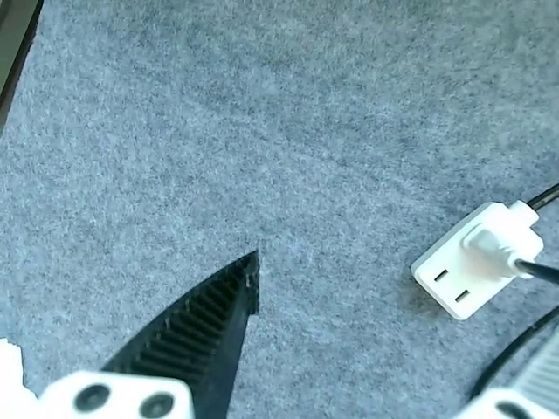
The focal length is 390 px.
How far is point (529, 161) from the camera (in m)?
0.179
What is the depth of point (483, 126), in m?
0.184
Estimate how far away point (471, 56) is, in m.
0.186
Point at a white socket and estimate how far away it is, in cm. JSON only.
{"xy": [472, 263], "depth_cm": 16.7}
